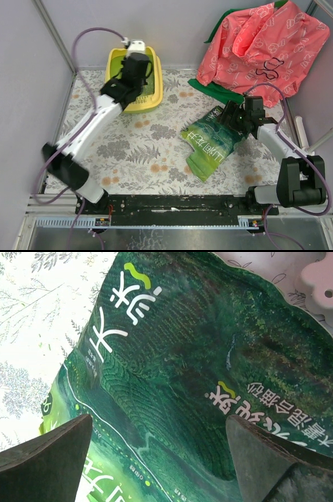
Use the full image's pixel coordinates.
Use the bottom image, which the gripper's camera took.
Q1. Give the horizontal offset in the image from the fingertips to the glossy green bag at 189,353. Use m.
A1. Right: 0.019m

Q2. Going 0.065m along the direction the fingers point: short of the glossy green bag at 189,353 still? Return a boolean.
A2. False

